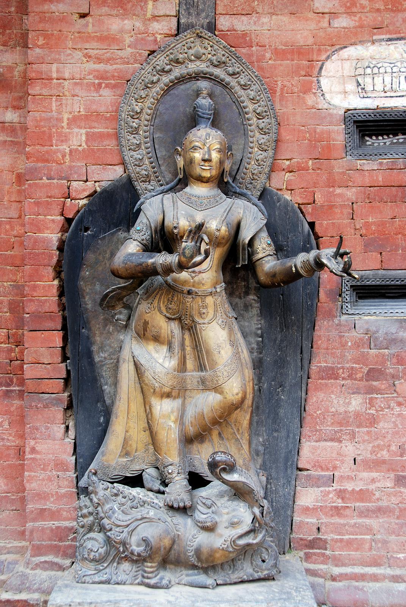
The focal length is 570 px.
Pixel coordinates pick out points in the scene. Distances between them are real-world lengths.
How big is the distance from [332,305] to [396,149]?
107 centimetres

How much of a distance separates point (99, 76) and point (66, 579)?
298 centimetres

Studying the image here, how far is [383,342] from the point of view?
139 inches

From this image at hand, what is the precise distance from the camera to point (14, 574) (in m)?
3.47

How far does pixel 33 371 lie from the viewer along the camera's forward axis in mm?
3547

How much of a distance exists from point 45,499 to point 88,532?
475 mm

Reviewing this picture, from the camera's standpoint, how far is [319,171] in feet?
11.8

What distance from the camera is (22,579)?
3.41 m

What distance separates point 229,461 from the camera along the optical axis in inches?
118

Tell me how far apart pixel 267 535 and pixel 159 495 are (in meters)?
0.64

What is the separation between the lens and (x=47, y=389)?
3549 mm

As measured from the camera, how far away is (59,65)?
361 centimetres

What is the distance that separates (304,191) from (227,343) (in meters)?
1.11

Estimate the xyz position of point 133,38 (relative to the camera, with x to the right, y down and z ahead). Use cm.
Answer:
(-44, -168, 364)

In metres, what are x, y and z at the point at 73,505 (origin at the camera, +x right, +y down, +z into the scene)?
(-0.79, 1.24, 3.50)

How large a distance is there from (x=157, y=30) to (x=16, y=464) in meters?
2.93

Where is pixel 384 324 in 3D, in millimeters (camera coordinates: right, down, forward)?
(1127, 128, 3539)

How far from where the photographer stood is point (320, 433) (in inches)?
138
